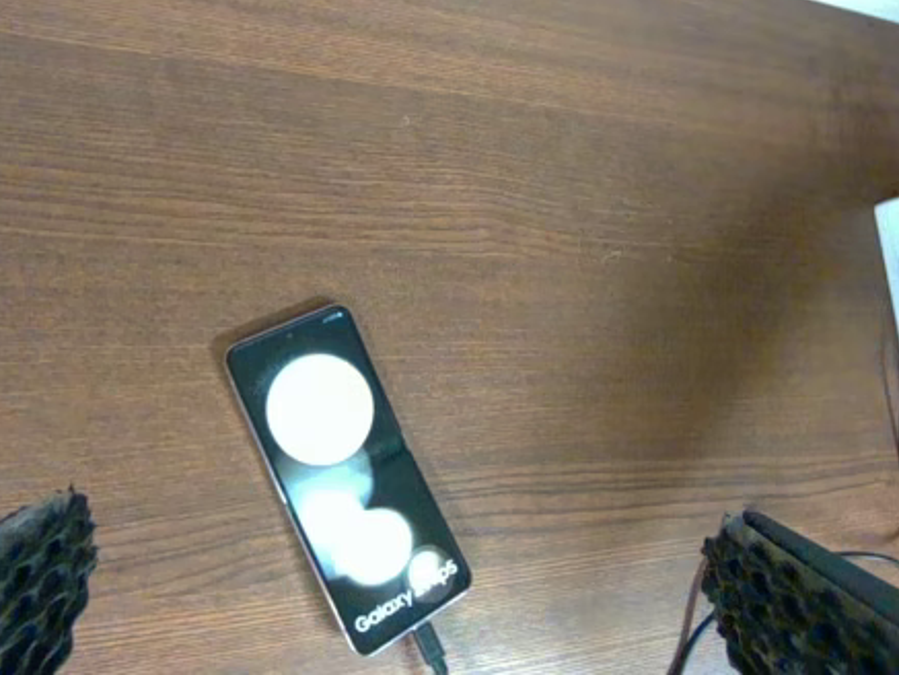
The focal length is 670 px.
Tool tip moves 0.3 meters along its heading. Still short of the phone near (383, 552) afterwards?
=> no
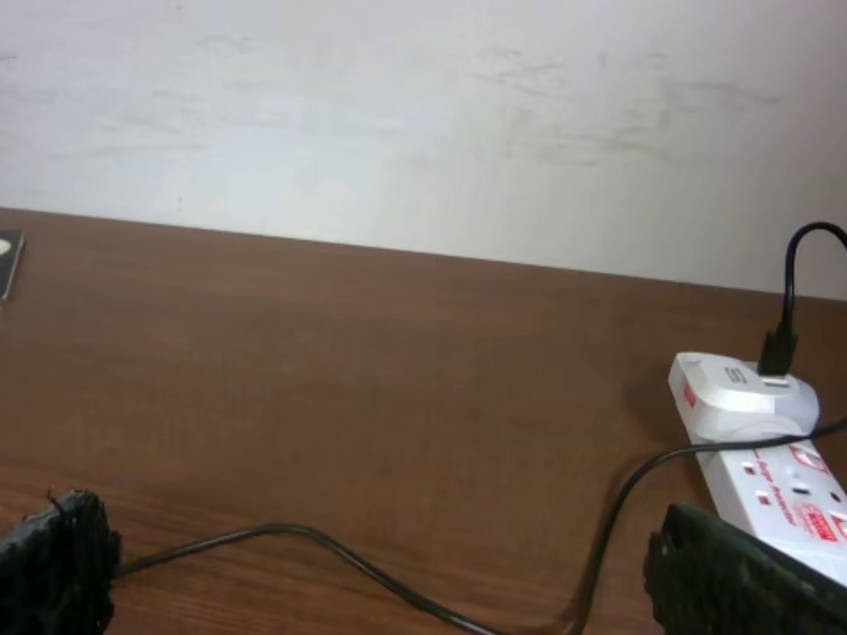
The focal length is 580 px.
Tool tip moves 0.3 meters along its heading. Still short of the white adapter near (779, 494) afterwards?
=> no
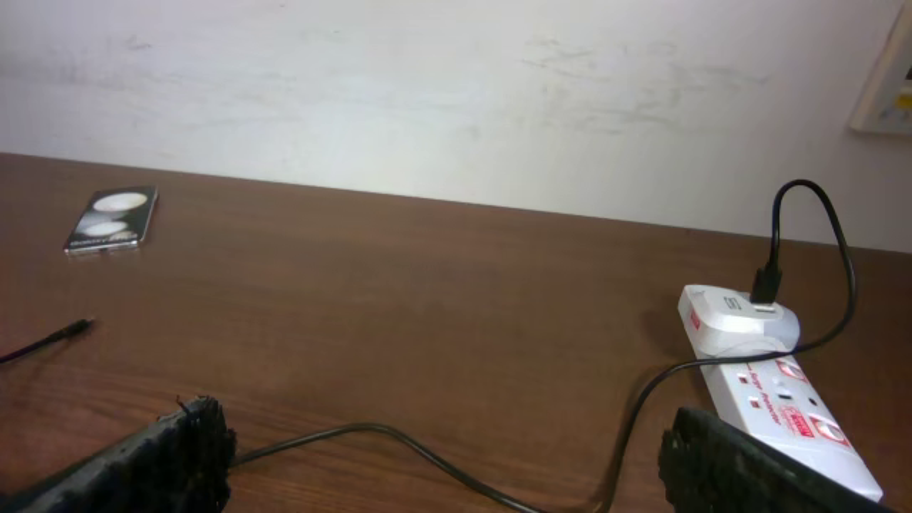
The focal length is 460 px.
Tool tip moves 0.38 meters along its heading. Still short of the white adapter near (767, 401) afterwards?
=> no
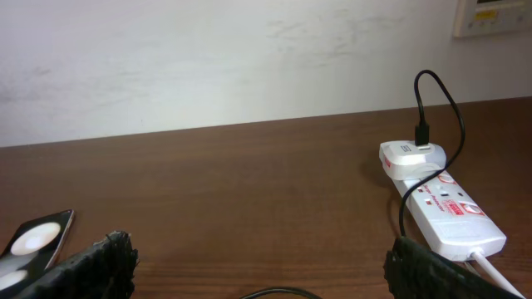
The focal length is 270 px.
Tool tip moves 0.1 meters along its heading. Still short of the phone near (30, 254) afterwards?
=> yes
